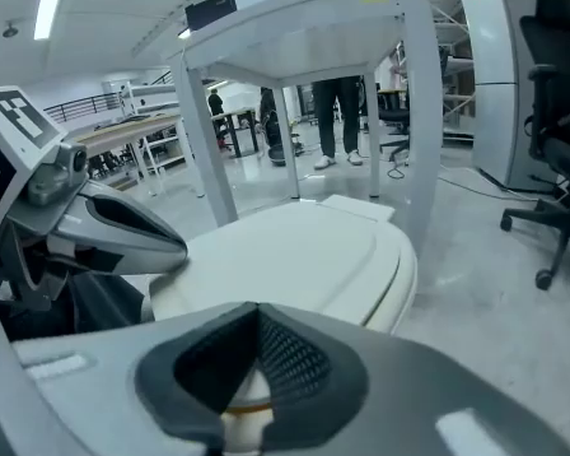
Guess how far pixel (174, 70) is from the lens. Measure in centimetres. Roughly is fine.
31cm

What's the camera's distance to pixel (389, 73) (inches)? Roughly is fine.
122in

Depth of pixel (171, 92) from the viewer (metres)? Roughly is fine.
3.34m

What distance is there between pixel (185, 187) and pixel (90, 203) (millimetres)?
2244mm

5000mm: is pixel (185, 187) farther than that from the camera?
no

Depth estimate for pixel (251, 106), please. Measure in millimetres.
2709mm

